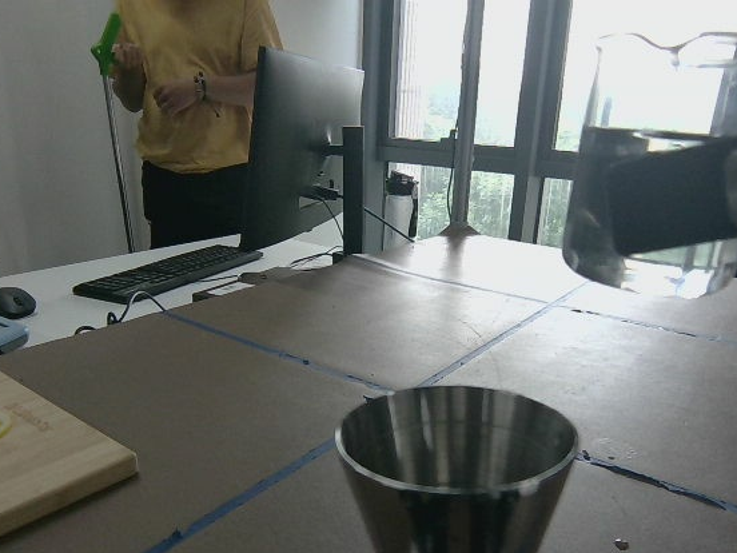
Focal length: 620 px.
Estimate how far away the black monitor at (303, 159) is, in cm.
111.6
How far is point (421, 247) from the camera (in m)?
1.279
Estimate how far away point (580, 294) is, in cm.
101.2
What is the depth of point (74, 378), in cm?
63.0
